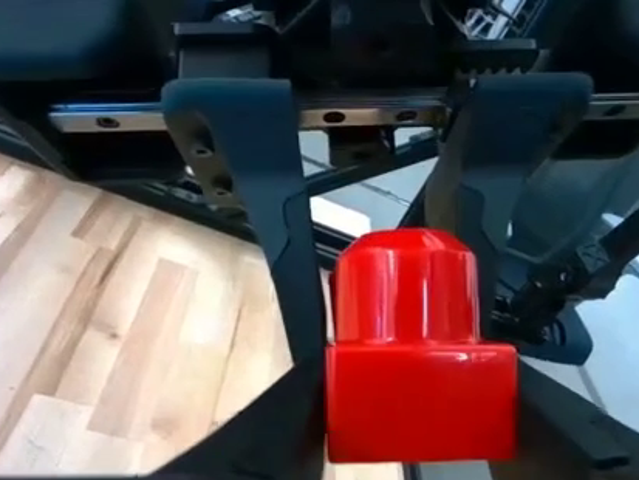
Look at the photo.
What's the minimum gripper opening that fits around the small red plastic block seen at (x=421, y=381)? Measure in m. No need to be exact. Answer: Roughly 0.03m
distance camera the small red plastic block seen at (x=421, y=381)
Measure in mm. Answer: Roughly 83mm
